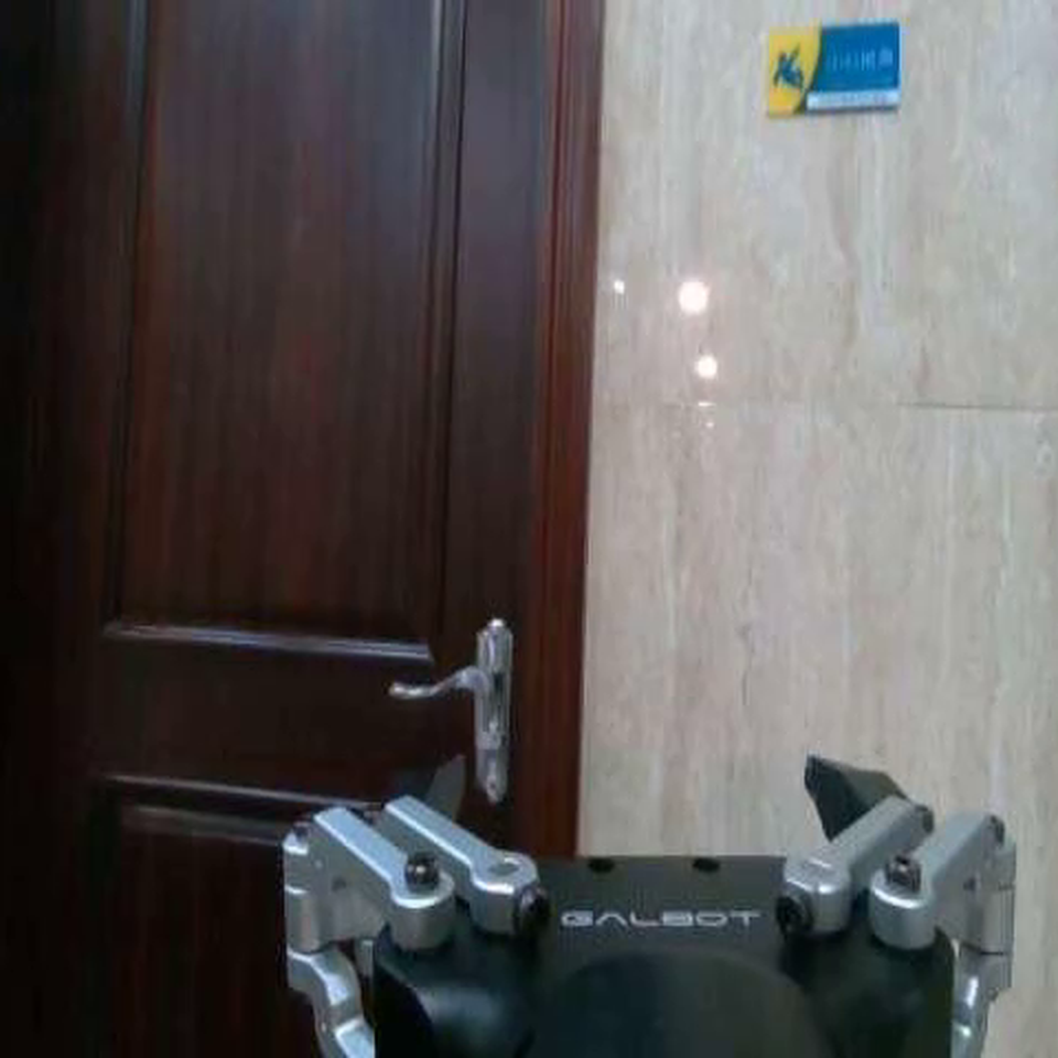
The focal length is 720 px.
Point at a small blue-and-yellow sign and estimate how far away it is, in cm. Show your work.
Pixel: (829, 67)
Endpoints: (767, 74), (899, 65)
Size in pixels = √((899 − 767)² + (74 − 65)²) = 132 px
Physical size ≈ 12.0 cm
Distance = focal length × physical size ÷ size in pixels = 720 × 12.0 ÷ 132 = 65.5 cm
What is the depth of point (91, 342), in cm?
89.6
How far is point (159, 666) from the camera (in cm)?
86.0
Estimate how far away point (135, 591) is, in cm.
87.5
